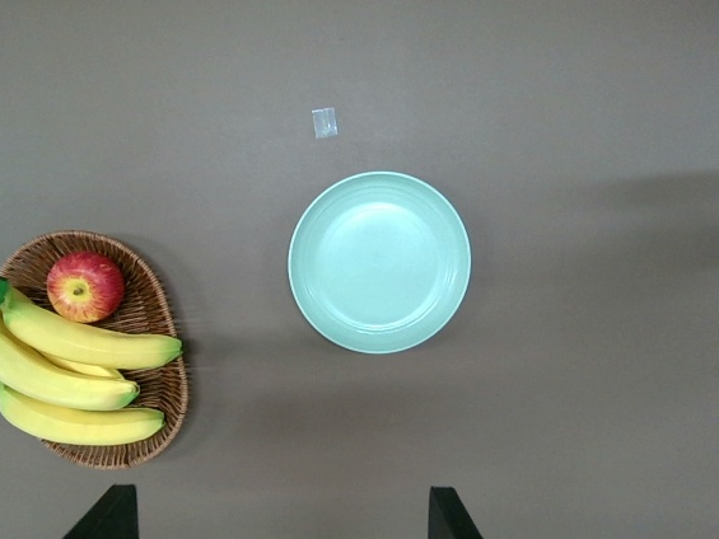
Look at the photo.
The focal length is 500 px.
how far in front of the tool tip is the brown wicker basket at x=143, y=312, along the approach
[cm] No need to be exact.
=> 41 cm
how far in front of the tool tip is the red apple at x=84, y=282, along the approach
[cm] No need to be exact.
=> 34 cm
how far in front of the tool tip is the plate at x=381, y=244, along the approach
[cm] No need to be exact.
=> 40 cm
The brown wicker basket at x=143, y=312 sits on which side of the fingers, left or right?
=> left
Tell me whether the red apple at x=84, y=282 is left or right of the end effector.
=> left
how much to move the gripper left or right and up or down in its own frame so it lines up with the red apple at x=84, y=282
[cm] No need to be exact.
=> left by 23 cm and up by 6 cm
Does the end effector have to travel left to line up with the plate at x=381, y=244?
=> no
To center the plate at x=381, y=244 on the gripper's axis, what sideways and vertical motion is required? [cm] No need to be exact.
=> right by 8 cm and up by 10 cm
